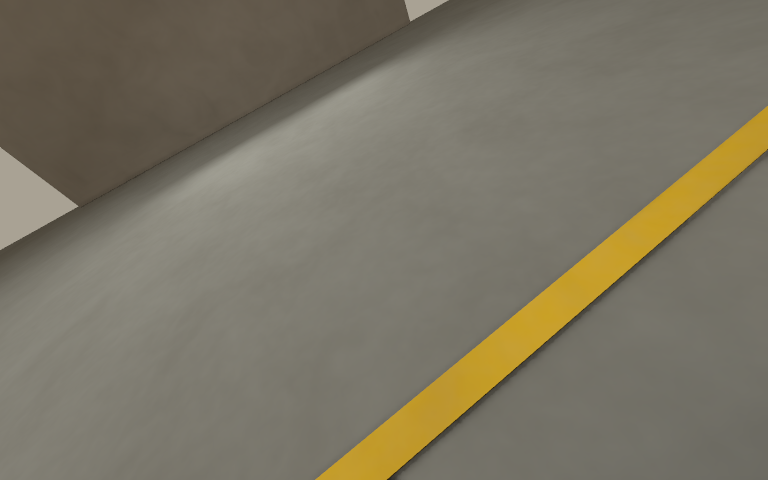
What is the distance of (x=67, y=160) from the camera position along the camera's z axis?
3.059 metres

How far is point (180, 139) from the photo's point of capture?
3424mm

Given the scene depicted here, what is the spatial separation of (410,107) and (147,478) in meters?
1.550

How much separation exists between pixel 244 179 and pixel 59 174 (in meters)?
3.092

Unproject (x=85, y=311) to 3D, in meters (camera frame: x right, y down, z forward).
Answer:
(-1.209, 0.290, 1.151)

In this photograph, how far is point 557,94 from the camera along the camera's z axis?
0.967m

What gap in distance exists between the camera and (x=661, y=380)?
0.351m

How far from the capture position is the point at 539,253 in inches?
21.52

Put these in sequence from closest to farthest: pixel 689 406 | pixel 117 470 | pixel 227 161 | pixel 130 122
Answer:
pixel 689 406 → pixel 117 470 → pixel 227 161 → pixel 130 122

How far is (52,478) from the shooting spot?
60.1 centimetres

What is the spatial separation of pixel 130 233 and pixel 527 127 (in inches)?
85.72

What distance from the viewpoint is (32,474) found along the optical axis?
63.0 centimetres

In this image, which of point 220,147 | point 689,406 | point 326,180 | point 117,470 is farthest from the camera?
point 220,147

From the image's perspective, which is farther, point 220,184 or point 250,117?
point 250,117

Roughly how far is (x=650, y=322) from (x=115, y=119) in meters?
4.486

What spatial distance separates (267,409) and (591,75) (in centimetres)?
135.0

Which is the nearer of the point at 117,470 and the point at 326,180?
the point at 117,470

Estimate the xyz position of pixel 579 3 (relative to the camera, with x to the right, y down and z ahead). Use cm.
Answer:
(112.3, -135.9, 163.3)

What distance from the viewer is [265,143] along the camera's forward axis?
2.088 metres

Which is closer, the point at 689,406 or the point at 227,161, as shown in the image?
the point at 689,406

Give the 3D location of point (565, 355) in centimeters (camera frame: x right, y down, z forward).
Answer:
(26.1, 16.6, 40.9)

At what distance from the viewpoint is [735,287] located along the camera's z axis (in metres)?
0.391

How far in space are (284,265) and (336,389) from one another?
446 mm
